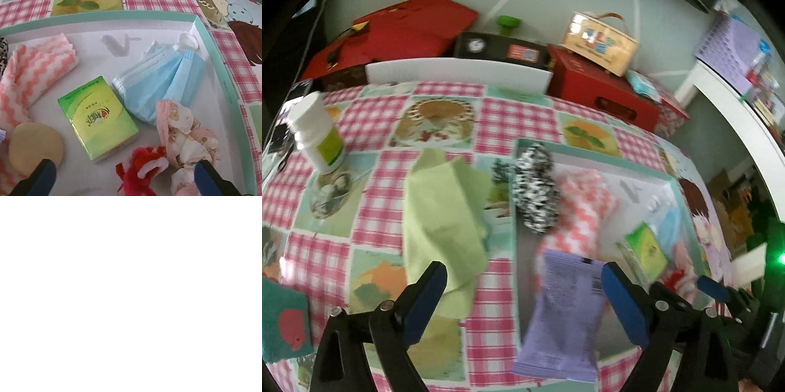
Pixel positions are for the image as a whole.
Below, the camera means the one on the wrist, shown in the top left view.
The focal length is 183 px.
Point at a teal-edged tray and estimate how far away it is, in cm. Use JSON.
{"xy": [120, 22], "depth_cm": 21.2}
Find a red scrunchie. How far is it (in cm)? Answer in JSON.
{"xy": [141, 177], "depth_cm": 12.3}
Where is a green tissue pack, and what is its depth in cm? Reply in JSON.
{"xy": [98, 118], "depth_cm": 14.6}
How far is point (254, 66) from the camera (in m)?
0.21
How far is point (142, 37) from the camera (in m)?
0.22
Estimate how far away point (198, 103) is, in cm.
18.3
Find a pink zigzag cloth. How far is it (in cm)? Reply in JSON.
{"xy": [31, 75], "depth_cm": 16.6}
